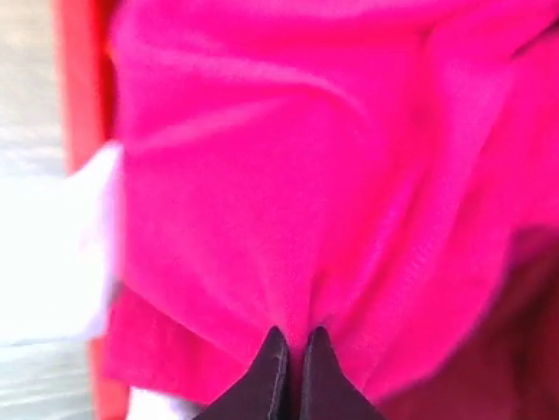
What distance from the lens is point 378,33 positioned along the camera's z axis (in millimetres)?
190

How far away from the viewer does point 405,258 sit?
0.16 metres

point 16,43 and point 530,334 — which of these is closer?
point 530,334

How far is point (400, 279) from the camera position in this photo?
6.10 inches

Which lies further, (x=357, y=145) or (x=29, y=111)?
(x=29, y=111)

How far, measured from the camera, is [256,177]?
174 mm

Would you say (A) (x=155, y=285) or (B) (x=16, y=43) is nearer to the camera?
(A) (x=155, y=285)

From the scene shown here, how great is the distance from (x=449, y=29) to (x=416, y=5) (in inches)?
0.55

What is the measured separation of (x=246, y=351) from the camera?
0.17m

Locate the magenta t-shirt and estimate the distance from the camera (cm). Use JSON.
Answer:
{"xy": [405, 134], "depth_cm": 18.1}

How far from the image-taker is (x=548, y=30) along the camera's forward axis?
0.19m

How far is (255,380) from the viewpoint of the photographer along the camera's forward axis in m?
0.10

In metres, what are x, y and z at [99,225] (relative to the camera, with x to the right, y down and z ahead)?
(-0.062, 0.006, 0.203)

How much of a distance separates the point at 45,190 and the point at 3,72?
0.06 metres

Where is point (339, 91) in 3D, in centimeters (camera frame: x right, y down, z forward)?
(1.9, -3.6, 17.9)

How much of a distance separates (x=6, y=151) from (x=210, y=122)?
15.9 cm

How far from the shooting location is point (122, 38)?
19.3 centimetres
